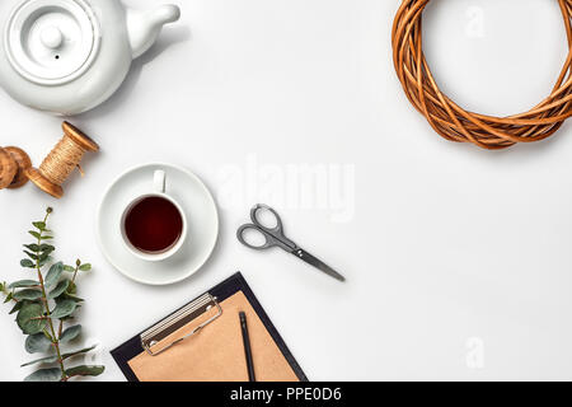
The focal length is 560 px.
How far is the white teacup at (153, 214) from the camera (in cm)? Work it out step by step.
Edges: (155, 169), (154, 260)
True size ≈ 14.0 cm
Size in the image = √((155 - 154)² + (260 - 169)²) = 91 px
Distance from the camera = focal length × true size / size in the image = 560 × 14.0 / 91 = 86.2 cm
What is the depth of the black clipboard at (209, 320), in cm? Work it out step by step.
Edges: (110, 353), (292, 353)
True size ≈ 31.0 cm
Size in the image = 292 - 110 = 182 px
Distance from the camera = focal length × true size / size in the image = 560 × 31.0 / 182 = 95.4 cm
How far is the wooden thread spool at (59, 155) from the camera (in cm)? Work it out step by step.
Edges: (83, 132), (40, 190)
True size ≈ 11.4 cm
Size in the image = √((83 - 40)² + (190 - 132)²) = 72 px
Distance from the camera = focal length × true size / size in the image = 560 × 11.4 / 72 = 88.7 cm
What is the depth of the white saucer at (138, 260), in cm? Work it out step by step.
Edges: (96, 224), (220, 224)
True size ≈ 20.2 cm
Size in the image = 220 - 96 = 124 px
Distance from the camera = focal length × true size / size in the image = 560 × 20.2 / 124 = 91.2 cm
